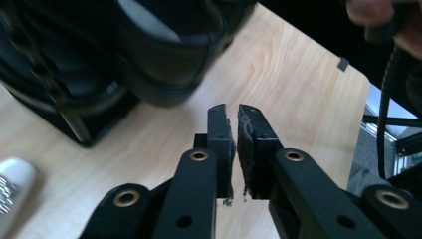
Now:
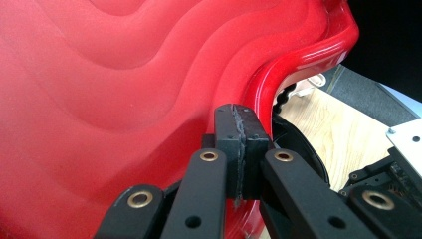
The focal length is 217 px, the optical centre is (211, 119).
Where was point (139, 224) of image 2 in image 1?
on the gripper
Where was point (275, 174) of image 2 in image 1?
on the gripper
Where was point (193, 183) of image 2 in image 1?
on the gripper
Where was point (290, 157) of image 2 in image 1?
on the gripper
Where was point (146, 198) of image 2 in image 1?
on the gripper
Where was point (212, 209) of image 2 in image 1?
on the gripper
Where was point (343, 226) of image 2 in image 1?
on the gripper
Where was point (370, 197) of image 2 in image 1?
on the gripper
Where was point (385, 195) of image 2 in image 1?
on the gripper
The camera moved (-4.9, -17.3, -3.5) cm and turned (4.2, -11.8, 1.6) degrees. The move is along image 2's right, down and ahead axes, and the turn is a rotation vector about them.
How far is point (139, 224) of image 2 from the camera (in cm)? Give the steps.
Same point in image 1: it moves with the camera, so can't triangulate
Estimated depth ≈ 5.0 cm
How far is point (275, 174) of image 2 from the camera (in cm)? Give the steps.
Same point in image 1: it moves with the camera, so can't triangulate
Estimated depth ≈ 6.5 cm
